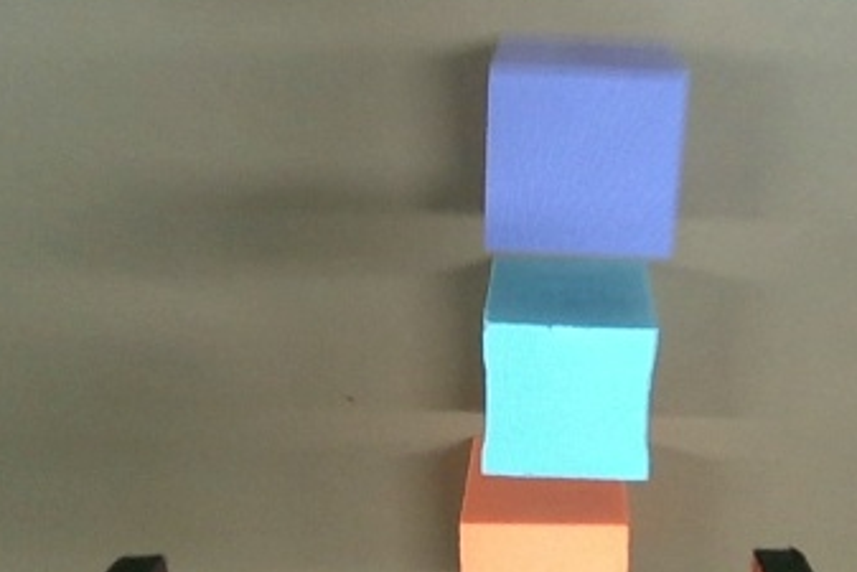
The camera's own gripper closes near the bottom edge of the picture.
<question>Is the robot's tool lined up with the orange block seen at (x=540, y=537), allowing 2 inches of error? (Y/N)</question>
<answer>N</answer>
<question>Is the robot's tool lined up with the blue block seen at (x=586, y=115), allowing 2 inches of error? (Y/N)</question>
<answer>N</answer>
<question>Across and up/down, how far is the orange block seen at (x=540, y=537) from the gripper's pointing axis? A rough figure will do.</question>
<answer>right by 2 centimeters; down by 8 centimeters</answer>
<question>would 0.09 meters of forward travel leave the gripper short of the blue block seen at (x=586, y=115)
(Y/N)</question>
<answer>Y</answer>
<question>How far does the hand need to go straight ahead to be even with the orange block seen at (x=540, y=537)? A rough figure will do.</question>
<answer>~18 centimeters</answer>
